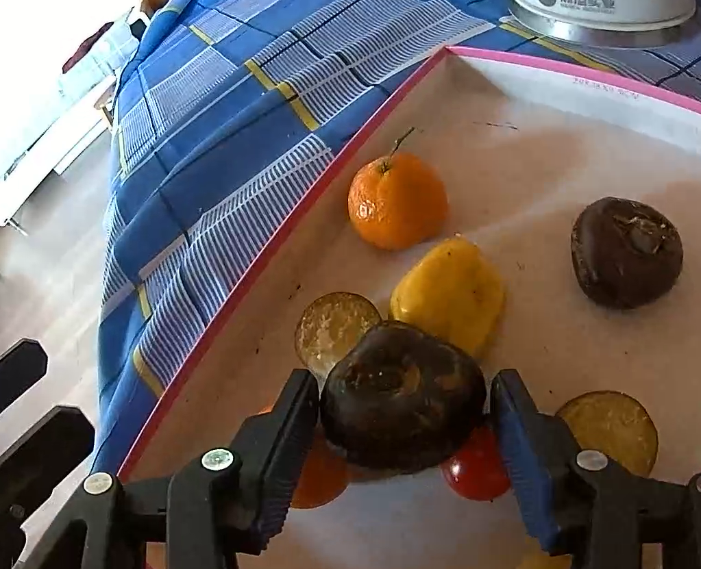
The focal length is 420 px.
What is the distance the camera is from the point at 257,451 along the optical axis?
84 mm

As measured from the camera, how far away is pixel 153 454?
166 millimetres

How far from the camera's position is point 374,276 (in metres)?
0.185

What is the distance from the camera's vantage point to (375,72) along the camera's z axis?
267 millimetres

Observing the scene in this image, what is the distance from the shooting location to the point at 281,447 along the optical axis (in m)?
0.086

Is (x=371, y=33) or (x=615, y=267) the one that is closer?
(x=615, y=267)

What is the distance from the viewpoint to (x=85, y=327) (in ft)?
3.968

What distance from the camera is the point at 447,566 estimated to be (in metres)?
0.119

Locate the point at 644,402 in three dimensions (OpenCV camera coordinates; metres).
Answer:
(0.101, 0.043, 0.116)

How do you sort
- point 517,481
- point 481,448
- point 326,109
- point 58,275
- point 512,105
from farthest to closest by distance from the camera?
point 58,275 → point 326,109 → point 512,105 → point 481,448 → point 517,481

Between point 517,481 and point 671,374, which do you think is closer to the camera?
point 517,481

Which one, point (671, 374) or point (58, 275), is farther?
point (58, 275)

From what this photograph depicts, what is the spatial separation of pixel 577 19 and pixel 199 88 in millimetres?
354

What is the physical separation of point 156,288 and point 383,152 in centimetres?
16.2

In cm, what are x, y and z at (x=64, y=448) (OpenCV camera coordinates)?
(-8.8, 5.0, 9.9)

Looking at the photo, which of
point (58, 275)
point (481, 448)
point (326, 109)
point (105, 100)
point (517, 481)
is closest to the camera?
point (517, 481)

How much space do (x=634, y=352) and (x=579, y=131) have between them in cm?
11.5

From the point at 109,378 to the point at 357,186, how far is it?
21.0 centimetres

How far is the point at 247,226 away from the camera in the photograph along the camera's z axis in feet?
0.718

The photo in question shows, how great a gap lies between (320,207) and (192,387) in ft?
0.327

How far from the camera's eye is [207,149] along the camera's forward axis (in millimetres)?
264

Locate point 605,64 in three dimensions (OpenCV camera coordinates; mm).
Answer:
(154, -137, 199)

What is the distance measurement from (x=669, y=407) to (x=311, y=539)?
14.1 centimetres
